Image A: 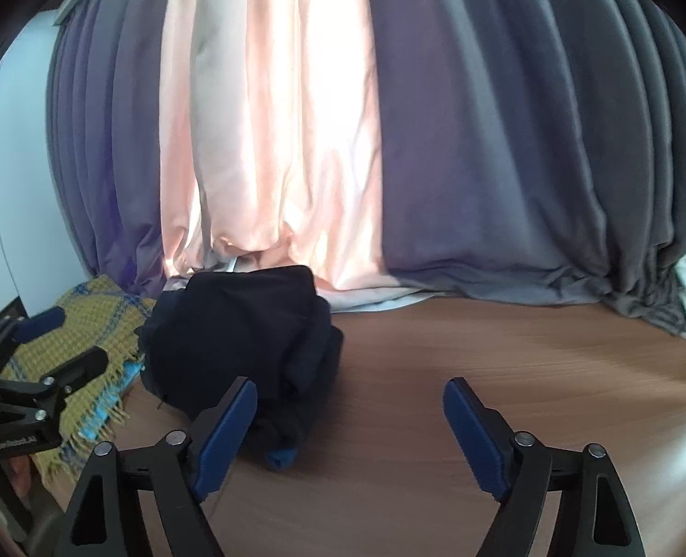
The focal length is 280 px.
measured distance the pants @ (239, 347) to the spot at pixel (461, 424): 0.238 metres
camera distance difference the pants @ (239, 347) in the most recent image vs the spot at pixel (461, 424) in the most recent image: 0.184 metres
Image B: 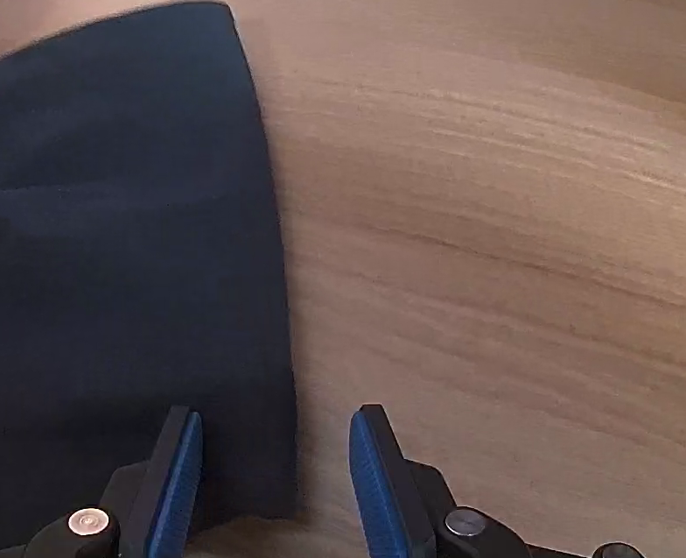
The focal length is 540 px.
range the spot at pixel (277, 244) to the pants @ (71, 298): 0.068 metres
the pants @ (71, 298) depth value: 0.156 metres
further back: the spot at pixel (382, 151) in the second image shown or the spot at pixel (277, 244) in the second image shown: the spot at pixel (382, 151) in the second image shown
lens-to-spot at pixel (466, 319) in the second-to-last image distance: 0.457 metres
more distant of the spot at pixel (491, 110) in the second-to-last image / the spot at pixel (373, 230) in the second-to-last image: the spot at pixel (373, 230) in the second-to-last image
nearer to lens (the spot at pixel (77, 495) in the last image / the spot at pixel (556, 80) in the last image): the spot at pixel (77, 495) in the last image
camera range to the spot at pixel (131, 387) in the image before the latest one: 0.383 metres
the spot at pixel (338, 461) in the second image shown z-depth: 0.140 metres
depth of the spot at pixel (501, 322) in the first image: 0.435 metres
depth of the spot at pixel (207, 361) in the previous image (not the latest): 0.256 metres
